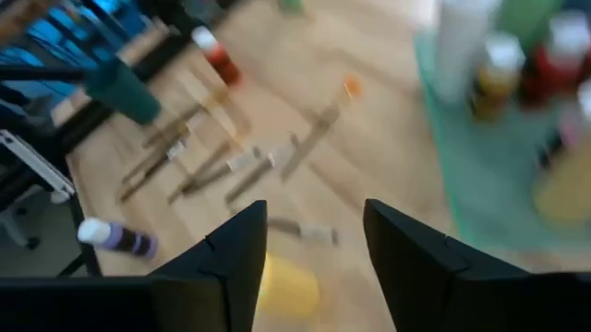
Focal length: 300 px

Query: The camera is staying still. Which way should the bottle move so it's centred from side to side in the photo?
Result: Left
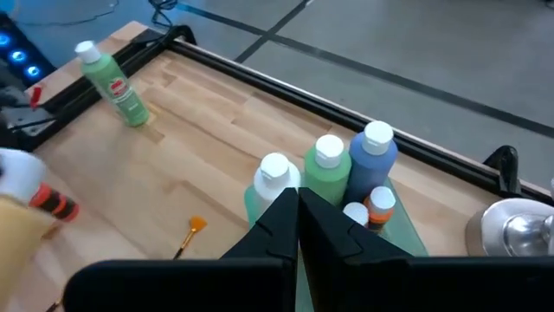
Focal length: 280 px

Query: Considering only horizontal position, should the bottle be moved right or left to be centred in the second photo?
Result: Right
